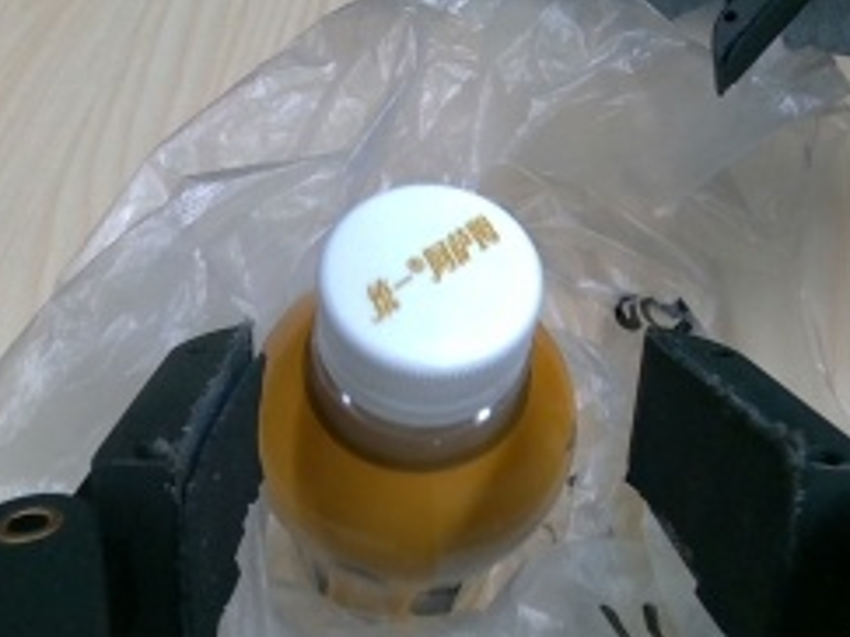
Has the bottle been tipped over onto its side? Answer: No, it's upright.
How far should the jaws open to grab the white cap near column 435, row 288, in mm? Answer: About 27 millimetres.
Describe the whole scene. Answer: A bottle of amber-brown liquid with a white screw cap stands between two dark gripper jaws. Gold-coloured characters are printed on top of the cap. A crumpled, translucent plastic bag surrounds the bottle on a light wood-grain surface.
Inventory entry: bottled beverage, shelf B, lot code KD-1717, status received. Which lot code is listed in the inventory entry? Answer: The lot code listed is KD-1717.
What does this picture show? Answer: It shows a capped drink bottle positioned between the black jaws of a gripper, with clear plastic and pale wood behind it.
